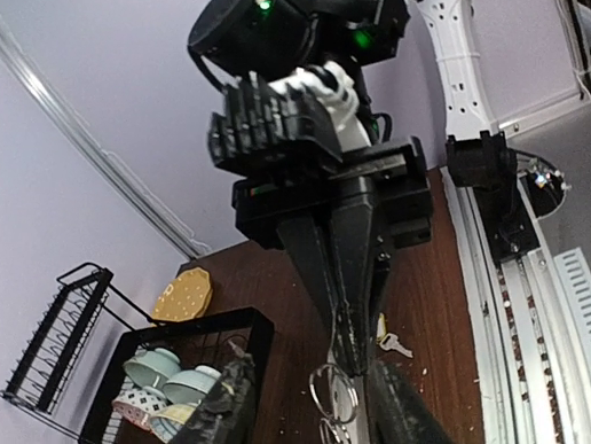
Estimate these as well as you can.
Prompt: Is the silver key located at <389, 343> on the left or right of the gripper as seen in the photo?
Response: Right

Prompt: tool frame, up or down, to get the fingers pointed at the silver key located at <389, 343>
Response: Down

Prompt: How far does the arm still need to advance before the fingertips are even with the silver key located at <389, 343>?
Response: About 28.1 centimeters

